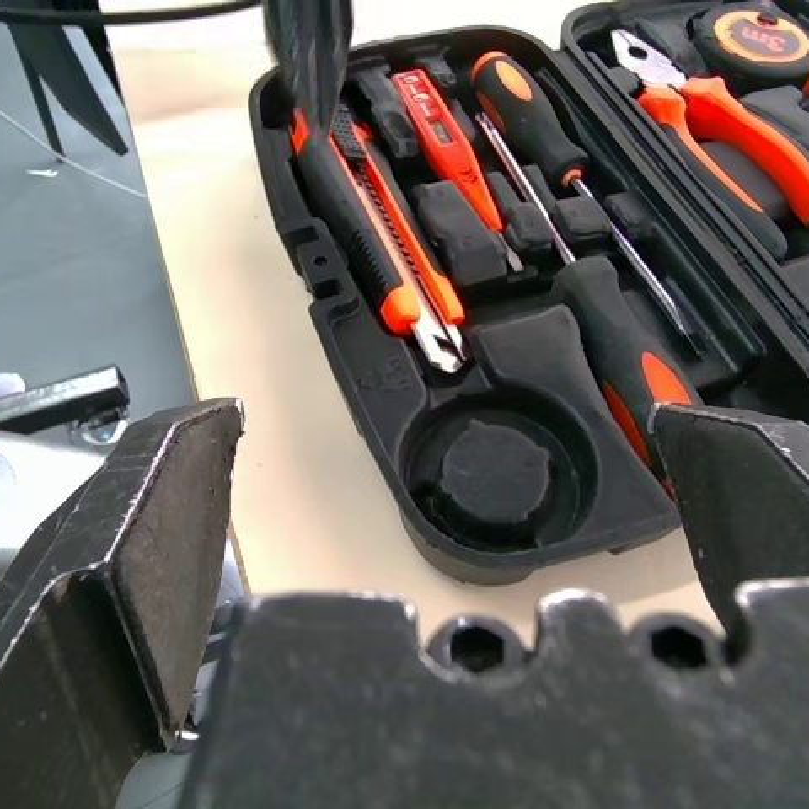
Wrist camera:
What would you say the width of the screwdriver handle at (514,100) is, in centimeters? About 2 cm.
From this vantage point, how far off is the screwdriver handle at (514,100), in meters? About 0.29 m.
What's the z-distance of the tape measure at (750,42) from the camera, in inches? About 12 in.
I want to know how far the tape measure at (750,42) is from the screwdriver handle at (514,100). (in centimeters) About 12 cm.
